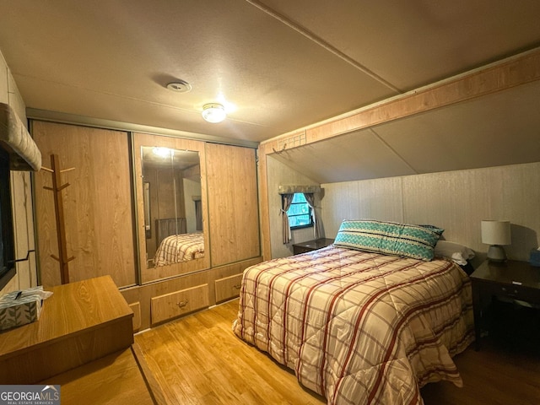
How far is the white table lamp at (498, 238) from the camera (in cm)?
224.2
